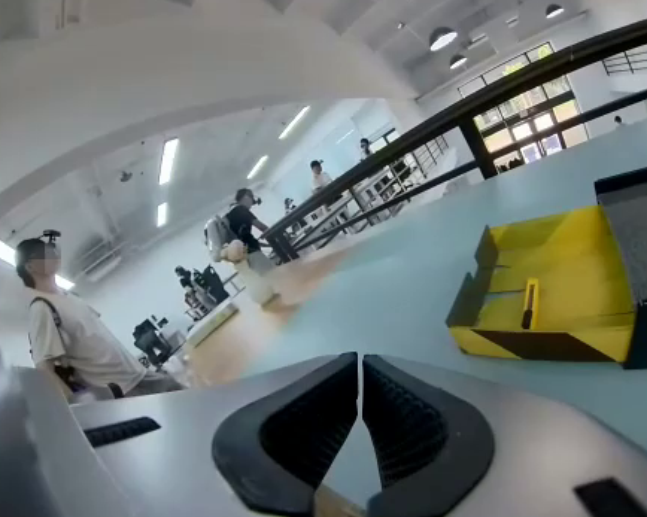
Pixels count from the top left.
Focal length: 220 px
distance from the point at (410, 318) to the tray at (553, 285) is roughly 0.2 m
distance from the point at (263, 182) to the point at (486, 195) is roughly 5.8 m
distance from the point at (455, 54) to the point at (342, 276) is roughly 6.1 m
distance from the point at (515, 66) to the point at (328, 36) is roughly 4.4 m
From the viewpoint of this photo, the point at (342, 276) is 0.7 m away.
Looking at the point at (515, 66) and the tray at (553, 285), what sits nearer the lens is the tray at (553, 285).
